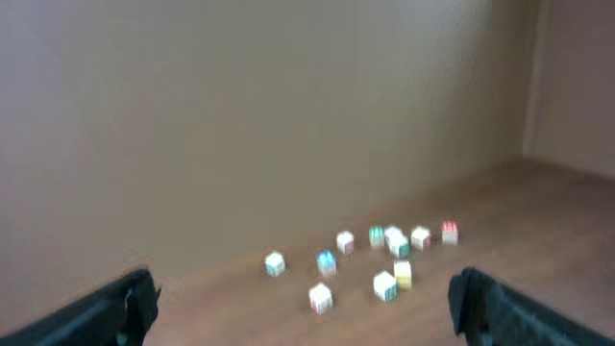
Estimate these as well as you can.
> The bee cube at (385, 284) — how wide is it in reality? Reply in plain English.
1.6 inches, roughly.
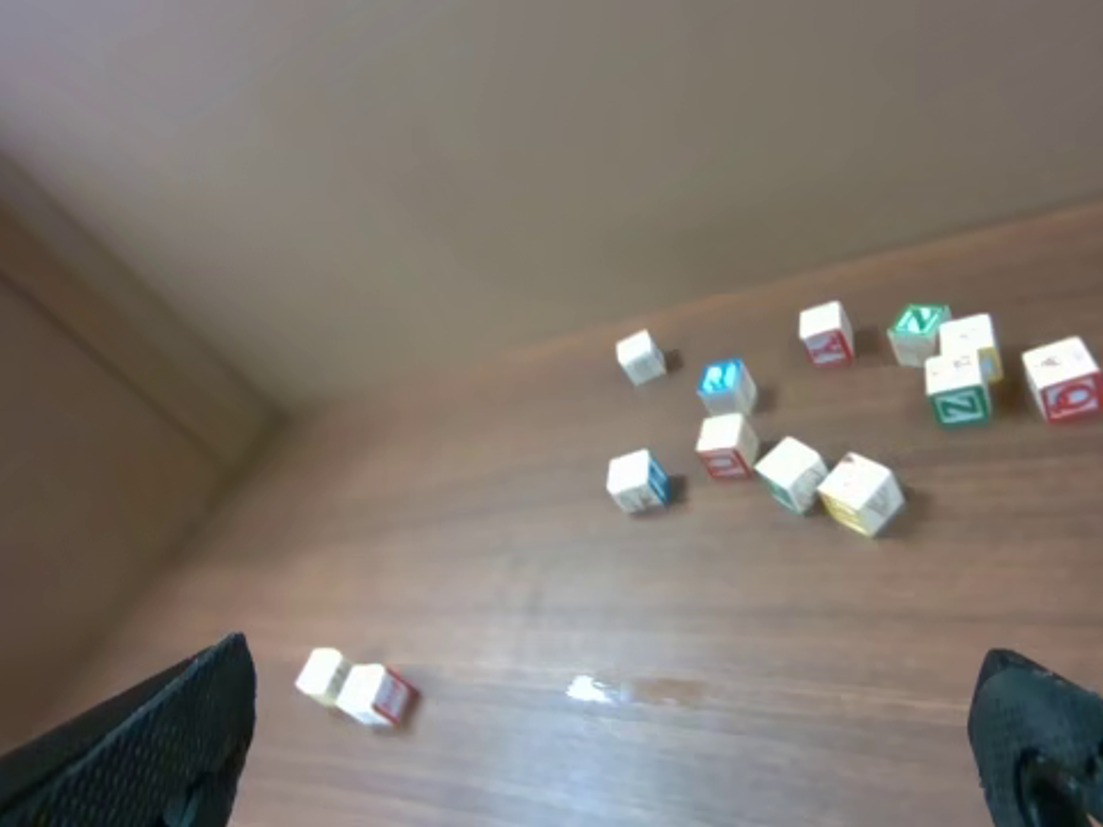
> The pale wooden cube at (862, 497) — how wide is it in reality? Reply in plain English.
1.6 inches, roughly.
